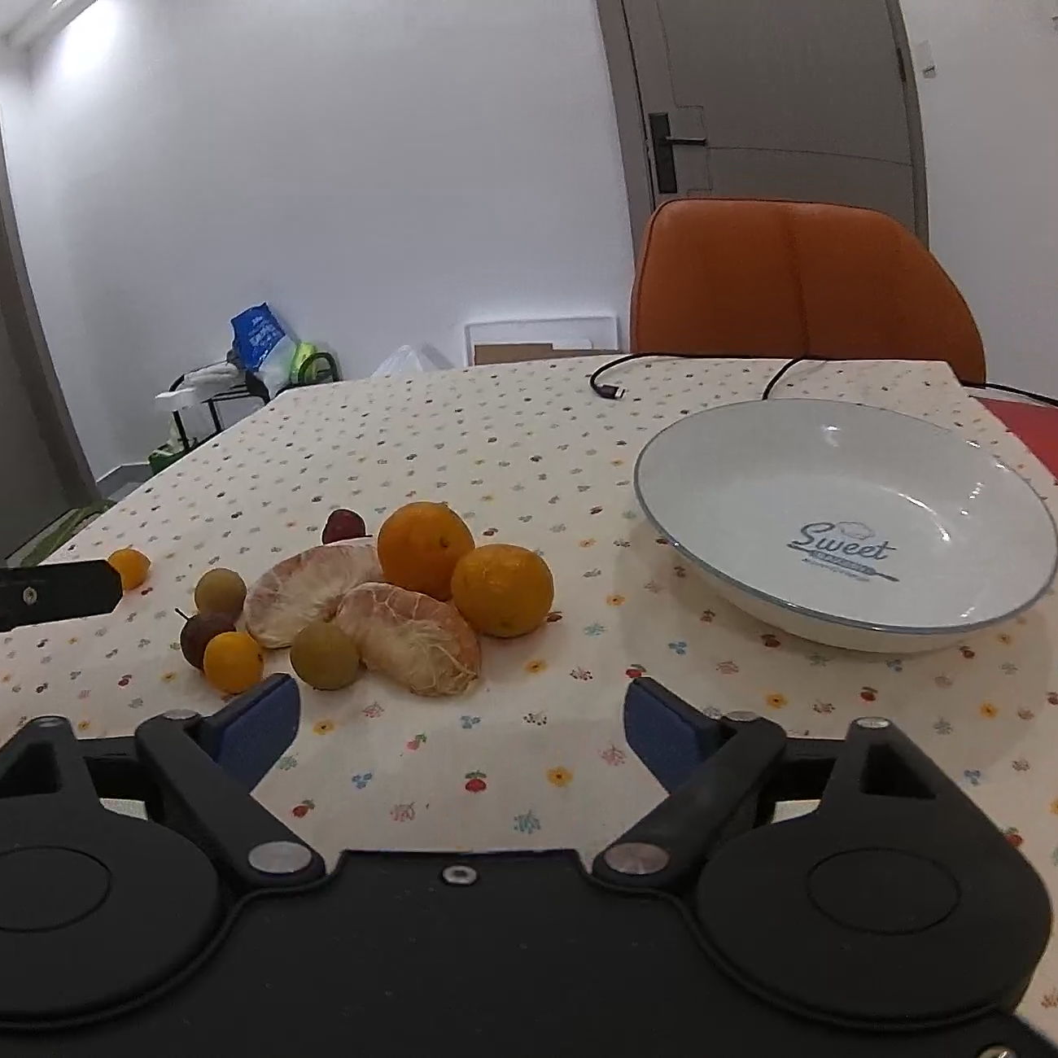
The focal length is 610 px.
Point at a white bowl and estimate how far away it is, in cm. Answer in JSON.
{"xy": [856, 526], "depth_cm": 25.4}
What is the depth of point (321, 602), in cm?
26.9
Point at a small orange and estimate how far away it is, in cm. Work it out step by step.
Pixel: (504, 589)
Edge pixels: (452, 590), (553, 590)
Apparent size = 553 - 452 = 101 px
Actual size ≈ 3.9 cm
Distance = focal length × actual size / apparent size = 610 × 3.9 / 101 = 23.6 cm
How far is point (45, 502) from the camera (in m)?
2.360
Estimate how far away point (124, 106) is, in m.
1.643
